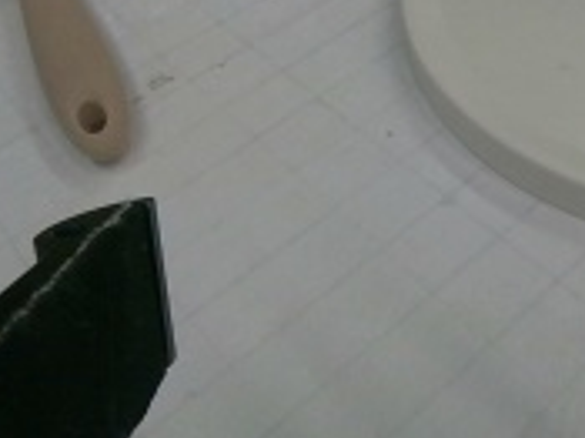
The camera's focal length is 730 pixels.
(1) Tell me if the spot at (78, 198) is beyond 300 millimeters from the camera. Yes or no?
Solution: No.
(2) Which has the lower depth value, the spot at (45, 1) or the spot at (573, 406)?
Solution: The spot at (573, 406).
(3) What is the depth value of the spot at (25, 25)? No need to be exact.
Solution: 270 millimeters.
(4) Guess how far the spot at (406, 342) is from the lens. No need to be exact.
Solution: 170 millimeters.
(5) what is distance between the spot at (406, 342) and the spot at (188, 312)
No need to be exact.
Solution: 56 millimeters.
